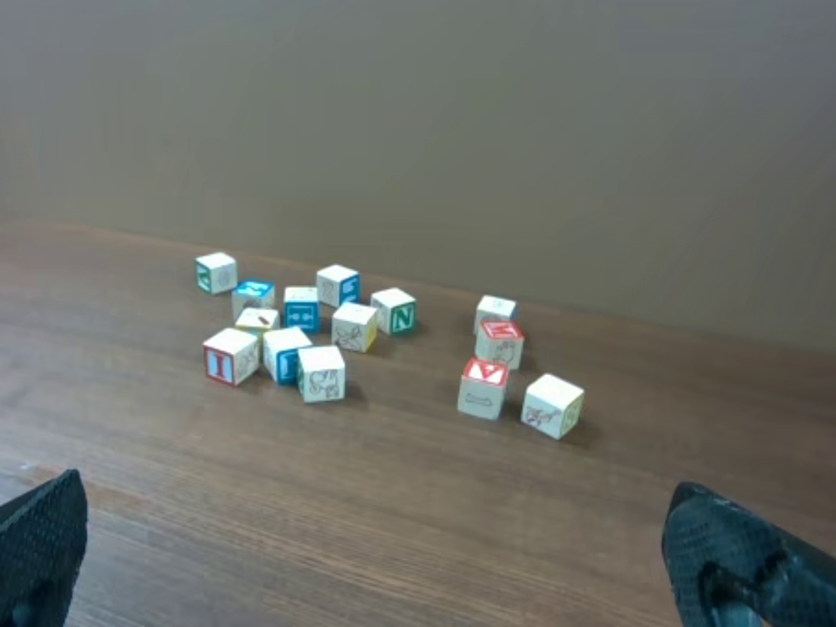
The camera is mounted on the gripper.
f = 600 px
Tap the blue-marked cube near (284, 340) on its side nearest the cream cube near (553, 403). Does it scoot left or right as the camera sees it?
Left.
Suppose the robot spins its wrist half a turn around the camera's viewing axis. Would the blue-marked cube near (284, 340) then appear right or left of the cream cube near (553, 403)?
Right.
